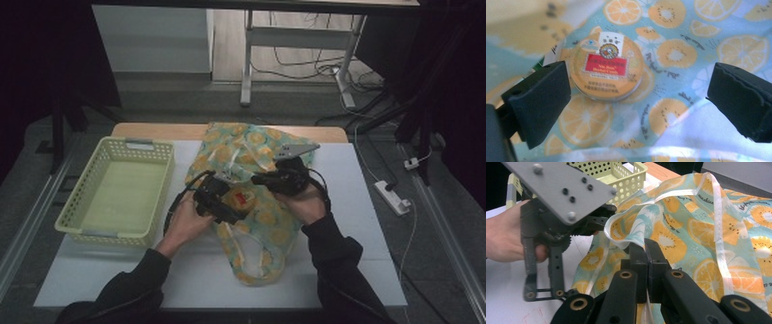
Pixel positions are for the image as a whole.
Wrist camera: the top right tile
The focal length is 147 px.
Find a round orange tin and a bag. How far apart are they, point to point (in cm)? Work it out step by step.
Round orange tin: at (606, 69), depth ≈ 13.8 cm
Bag: at (689, 51), depth ≈ 17.2 cm
Gap across the image ≈ 9.5 cm
Depth gap = 17.2 − 13.8 = 3.4 cm
Distance = √(gap across the image² + depth gap²) = √(9.5² + 3.4²) = 10.1 cm
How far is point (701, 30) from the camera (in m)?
0.18
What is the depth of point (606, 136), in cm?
13.6
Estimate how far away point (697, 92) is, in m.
0.16
